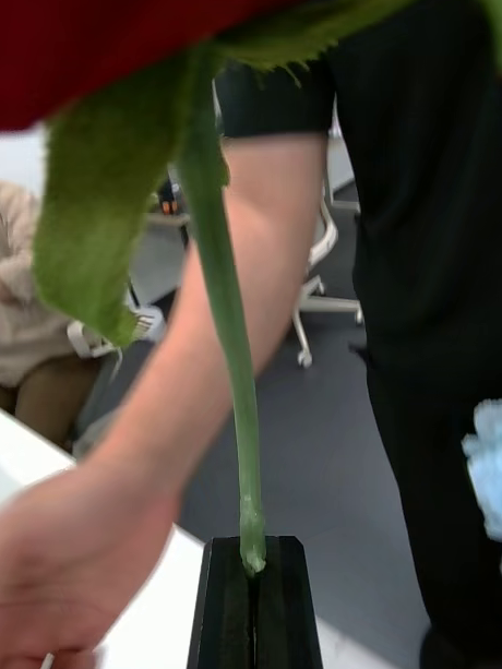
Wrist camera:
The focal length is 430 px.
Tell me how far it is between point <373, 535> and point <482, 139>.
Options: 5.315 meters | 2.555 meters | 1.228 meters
1.228 meters

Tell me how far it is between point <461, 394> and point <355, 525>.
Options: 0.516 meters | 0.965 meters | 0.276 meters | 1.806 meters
0.965 meters

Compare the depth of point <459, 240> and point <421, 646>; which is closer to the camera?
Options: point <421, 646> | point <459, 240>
point <459, 240>

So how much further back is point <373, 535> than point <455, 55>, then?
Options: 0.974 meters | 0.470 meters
0.974 meters

